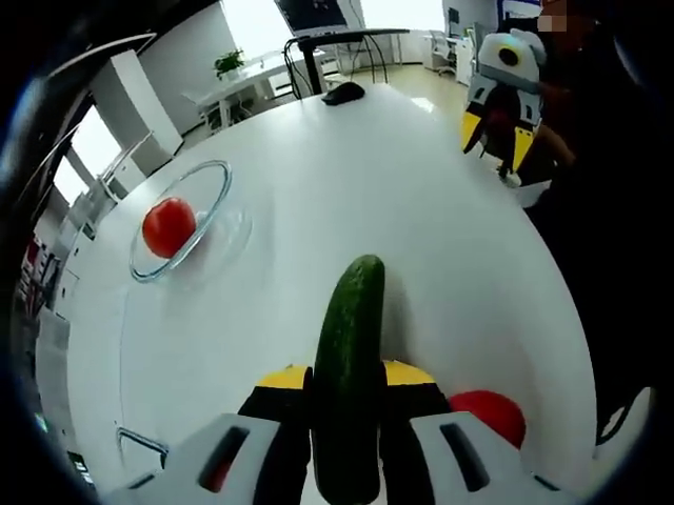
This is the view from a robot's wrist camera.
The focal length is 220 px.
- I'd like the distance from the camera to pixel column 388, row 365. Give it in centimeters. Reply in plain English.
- The estimated depth of pixel column 388, row 365 from the camera is 10.0 centimeters.
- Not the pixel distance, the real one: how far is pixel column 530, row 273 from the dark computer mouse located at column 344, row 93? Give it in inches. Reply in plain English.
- In the real scene, pixel column 530, row 273 and the dark computer mouse located at column 344, row 93 are separated by 18.4 inches, point to point.
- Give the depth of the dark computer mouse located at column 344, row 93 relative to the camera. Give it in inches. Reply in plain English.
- The dark computer mouse located at column 344, row 93 has a depth from the camera of 15.2 inches.
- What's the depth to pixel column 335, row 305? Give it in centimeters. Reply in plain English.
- Seen from the camera, pixel column 335, row 305 lies at a depth of 11.5 centimeters.
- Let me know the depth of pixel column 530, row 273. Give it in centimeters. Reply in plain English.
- Measured from the camera, pixel column 530, row 273 is 15.3 centimeters away.
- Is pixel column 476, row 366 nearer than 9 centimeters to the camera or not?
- no
